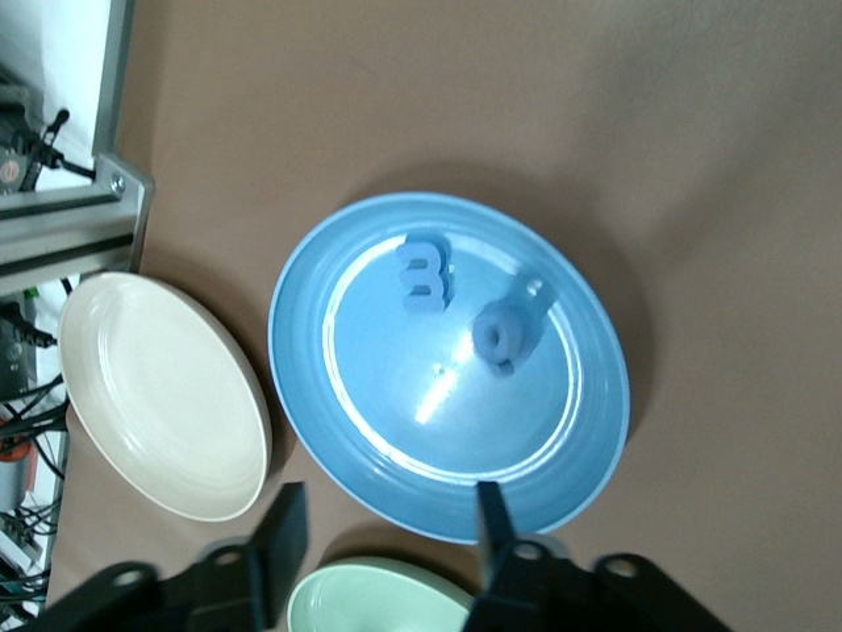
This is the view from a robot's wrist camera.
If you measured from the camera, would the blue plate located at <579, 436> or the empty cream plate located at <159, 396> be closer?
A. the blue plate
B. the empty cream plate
A.
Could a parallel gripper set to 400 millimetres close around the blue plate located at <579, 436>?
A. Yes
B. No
A.
